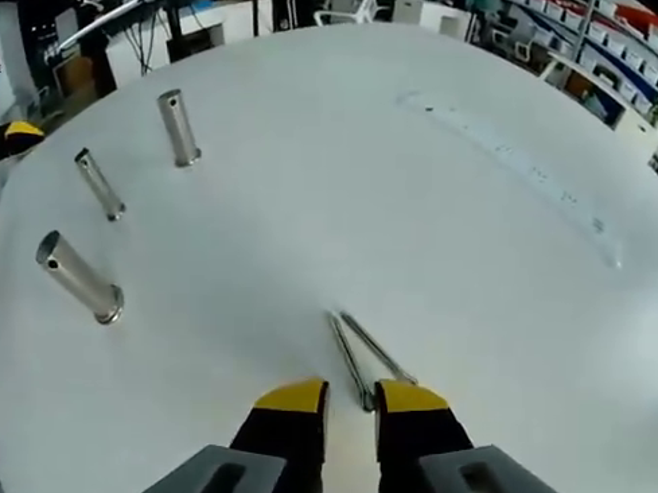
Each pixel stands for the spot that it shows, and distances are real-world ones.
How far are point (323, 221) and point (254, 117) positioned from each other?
0.157 m

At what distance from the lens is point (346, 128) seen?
0.249 meters

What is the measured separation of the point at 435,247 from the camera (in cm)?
17.1

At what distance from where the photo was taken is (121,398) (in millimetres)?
109

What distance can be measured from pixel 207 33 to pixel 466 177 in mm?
2256

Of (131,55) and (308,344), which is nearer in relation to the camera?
(308,344)

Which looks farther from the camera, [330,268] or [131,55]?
[131,55]

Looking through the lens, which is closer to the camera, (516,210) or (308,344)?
(308,344)

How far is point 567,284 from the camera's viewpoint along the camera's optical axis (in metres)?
0.155

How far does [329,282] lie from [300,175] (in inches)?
3.56

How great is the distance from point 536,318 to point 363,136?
20.1 cm

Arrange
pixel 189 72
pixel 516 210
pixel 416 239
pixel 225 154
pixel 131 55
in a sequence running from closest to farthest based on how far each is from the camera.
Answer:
pixel 416 239 < pixel 516 210 < pixel 225 154 < pixel 189 72 < pixel 131 55

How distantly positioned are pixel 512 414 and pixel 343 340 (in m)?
0.103

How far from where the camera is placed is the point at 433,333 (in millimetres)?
138

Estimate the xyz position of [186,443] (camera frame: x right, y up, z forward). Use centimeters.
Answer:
(-7.0, -9.4, 10.0)

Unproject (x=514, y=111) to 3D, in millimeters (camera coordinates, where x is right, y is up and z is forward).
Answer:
(274, 204, 323)

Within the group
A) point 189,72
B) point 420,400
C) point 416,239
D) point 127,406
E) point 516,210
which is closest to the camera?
point 420,400

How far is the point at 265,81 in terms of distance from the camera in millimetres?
323

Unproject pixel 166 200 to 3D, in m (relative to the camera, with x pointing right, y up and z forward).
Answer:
(-0.126, 0.037, 0.193)

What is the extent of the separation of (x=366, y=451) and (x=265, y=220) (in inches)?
5.73

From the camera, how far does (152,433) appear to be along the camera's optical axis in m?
0.101

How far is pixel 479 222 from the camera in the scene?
7.28 inches

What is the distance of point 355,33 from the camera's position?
0.533 m
